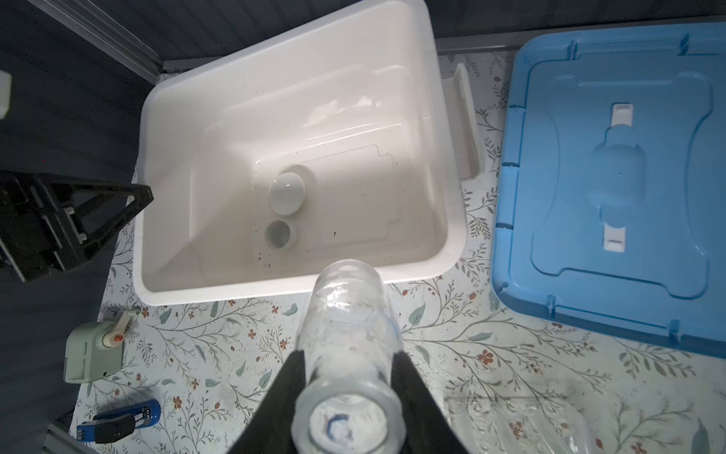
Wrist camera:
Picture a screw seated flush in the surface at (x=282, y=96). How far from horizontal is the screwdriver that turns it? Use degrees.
About 7°
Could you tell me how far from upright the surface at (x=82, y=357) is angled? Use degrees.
About 79°
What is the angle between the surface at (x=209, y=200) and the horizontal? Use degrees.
About 82°
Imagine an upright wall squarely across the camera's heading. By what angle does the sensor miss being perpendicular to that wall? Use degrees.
About 16°
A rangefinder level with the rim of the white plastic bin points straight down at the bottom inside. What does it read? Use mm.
About 166 mm
